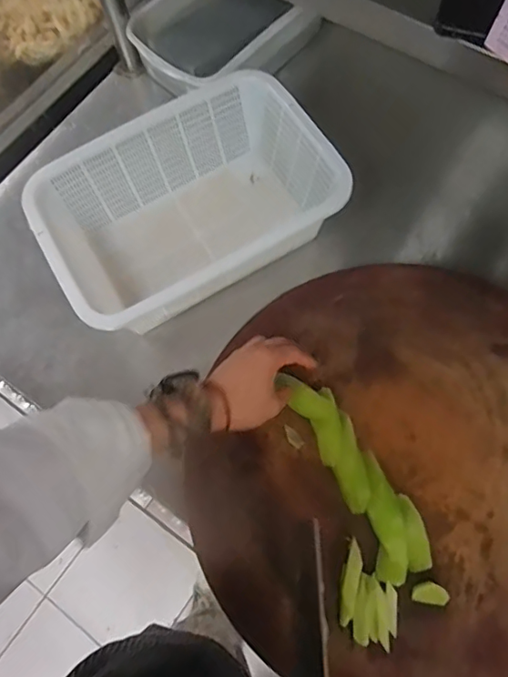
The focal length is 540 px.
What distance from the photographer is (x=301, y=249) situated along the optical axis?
775 millimetres

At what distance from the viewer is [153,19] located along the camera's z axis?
85.5 centimetres

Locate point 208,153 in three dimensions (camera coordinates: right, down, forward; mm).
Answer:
(-67, -275, 794)

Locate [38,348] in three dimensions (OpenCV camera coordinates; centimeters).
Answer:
(-29.9, 1.5, 74.4)

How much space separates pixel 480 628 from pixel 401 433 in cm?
20.1

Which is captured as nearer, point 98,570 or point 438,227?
point 438,227

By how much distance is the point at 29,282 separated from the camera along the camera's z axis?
76.8 centimetres

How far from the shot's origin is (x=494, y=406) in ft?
1.97

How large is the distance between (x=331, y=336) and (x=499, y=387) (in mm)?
197

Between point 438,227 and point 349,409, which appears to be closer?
point 349,409

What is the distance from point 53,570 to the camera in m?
1.33

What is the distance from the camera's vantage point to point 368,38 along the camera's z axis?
2.900 feet

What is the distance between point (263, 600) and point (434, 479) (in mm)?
221

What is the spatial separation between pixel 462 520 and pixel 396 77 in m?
0.71

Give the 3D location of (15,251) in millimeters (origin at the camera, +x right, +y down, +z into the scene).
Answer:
(-357, -130, 799)

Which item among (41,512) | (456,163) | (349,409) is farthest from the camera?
(456,163)

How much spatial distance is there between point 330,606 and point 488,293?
408mm

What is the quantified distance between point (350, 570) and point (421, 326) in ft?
0.94

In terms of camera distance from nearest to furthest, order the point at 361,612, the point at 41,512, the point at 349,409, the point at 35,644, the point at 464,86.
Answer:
the point at 41,512, the point at 361,612, the point at 349,409, the point at 464,86, the point at 35,644

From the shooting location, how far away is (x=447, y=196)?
100.7 centimetres

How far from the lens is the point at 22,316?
739mm

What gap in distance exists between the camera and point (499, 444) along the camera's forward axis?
58.3 centimetres

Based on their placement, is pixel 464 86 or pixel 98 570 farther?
pixel 98 570
